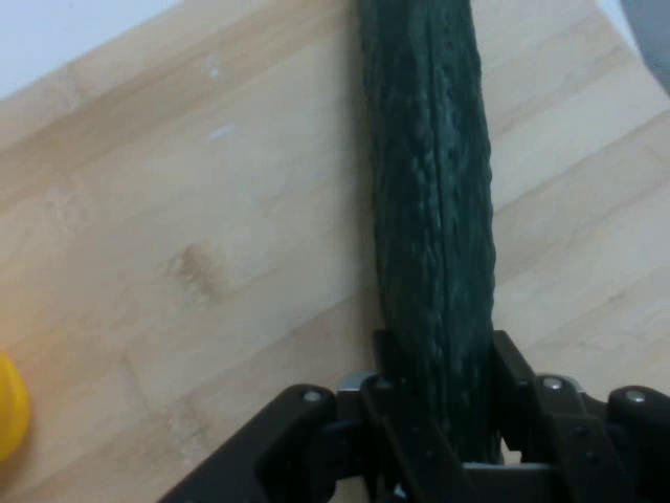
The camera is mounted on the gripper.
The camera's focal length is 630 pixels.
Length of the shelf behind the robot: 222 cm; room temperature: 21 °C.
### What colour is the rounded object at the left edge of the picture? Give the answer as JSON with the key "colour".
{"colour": "yellow"}

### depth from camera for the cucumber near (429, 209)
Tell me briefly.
6.6 inches, roughly.

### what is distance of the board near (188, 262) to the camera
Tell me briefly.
Around 9.0 inches.

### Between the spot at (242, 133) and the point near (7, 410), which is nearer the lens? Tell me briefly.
The closer one is the point near (7, 410).

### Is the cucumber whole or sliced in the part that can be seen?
Whole, not sliced

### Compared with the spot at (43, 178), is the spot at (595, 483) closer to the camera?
Yes

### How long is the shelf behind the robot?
The shelf behind the robot is 222 cm long.

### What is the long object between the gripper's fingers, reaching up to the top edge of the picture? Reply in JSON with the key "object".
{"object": "cucumber"}

